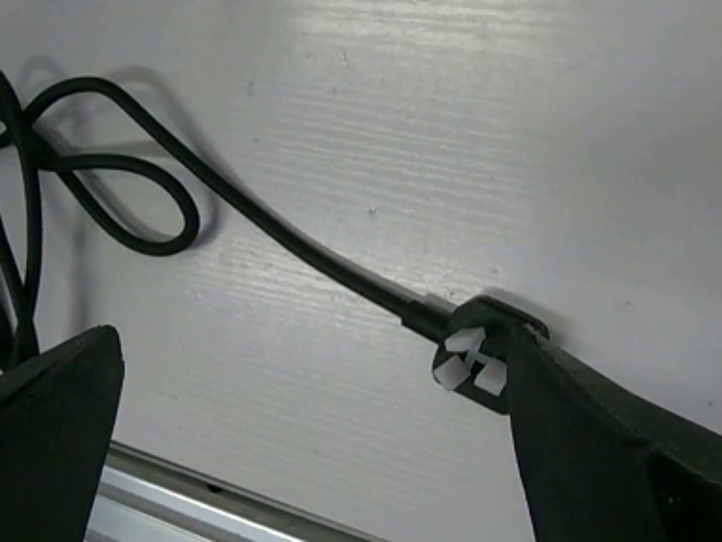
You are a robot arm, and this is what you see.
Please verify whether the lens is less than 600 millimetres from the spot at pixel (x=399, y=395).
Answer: Yes.
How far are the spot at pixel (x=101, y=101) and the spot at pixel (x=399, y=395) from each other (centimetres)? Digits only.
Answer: 19.4
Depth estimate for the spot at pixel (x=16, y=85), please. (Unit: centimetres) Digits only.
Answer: 36.5
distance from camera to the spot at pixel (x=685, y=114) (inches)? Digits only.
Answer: 9.6
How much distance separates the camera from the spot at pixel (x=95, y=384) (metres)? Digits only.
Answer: 0.134
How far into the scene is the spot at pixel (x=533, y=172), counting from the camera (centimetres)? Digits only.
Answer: 26.6
